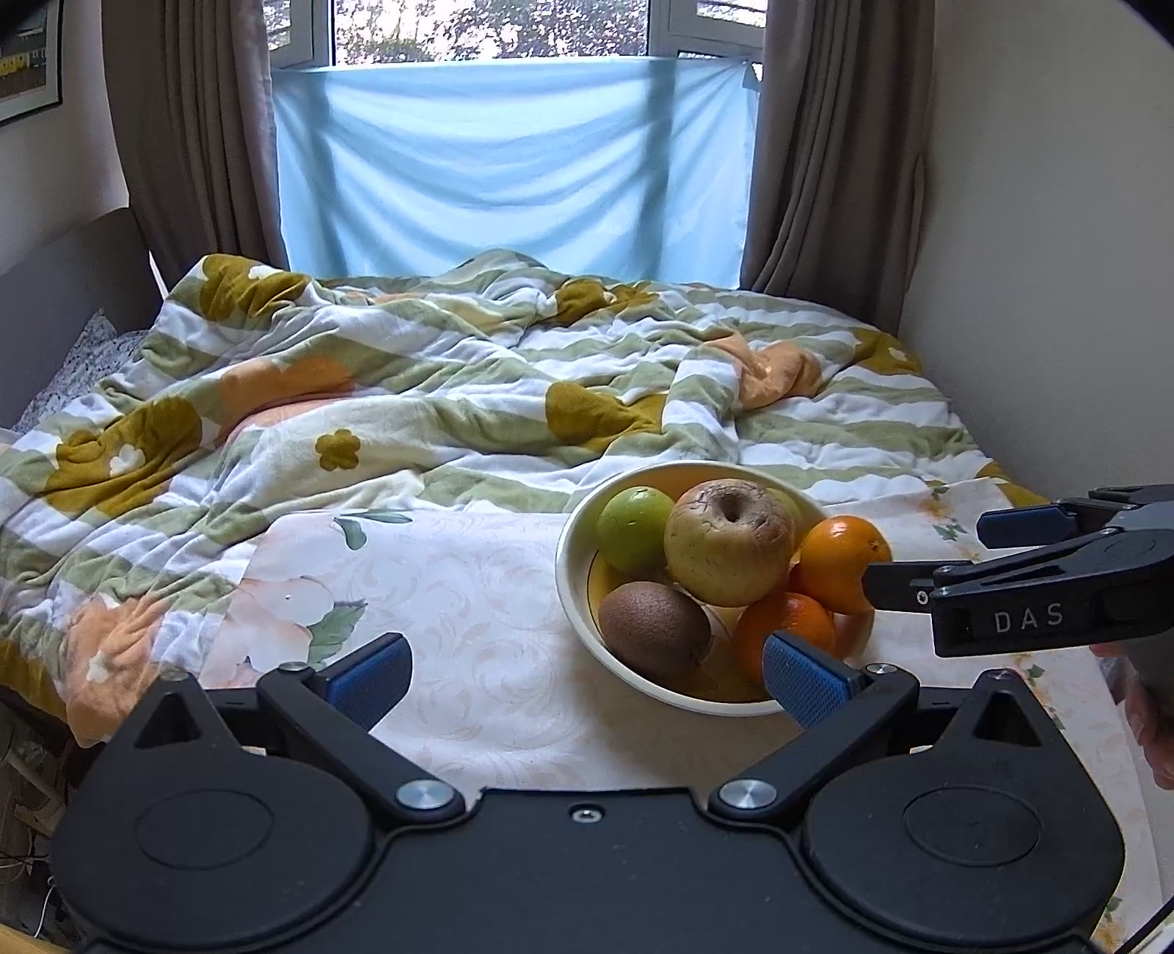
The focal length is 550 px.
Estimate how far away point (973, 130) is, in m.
0.735
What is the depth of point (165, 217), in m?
0.968
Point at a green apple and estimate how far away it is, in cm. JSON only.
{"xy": [632, 529], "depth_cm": 31.7}
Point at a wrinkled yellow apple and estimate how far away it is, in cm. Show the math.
Location: (726, 539)
Endpoints: (666, 522), (789, 561)
Apparent size = sqrt((789 - 666)**2 + (561 - 522)**2) = 129 px
Real size ~ 6.7 cm
Depth = focal length * real size / apparent size = 550 * 6.7 / 129 = 28.6 cm
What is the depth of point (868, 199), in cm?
108.2
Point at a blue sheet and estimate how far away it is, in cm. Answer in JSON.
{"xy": [513, 169], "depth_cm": 120.3}
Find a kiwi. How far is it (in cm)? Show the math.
Location: (652, 627)
Endpoints: (608, 594), (701, 663)
Apparent size = sqrt((701 - 608)**2 + (663 - 594)**2) = 116 px
Real size ~ 6.1 cm
Depth = focal length * real size / apparent size = 550 * 6.1 / 116 = 28.9 cm
